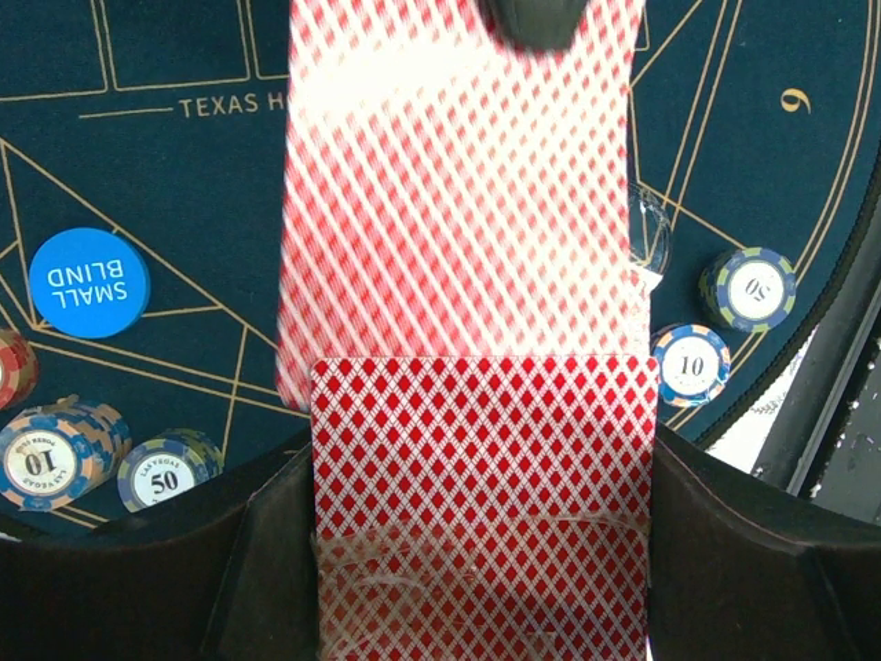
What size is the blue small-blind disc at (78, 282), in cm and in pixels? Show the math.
Real size ~ 5.2 cm
Edges: (29, 282), (149, 282)
Size in pixels = 149 - 29 = 120 px
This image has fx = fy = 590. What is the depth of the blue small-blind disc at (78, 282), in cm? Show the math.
Distance = focal length * real size / size in pixels = 590 * 5.2 / 120 = 25.6 cm
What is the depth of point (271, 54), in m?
0.269
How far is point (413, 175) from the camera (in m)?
0.102
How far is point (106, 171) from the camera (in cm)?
26.7
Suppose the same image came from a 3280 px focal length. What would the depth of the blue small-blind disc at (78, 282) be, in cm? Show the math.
Distance = focal length * real size / size in pixels = 3280 * 5.2 / 120 = 142.1 cm
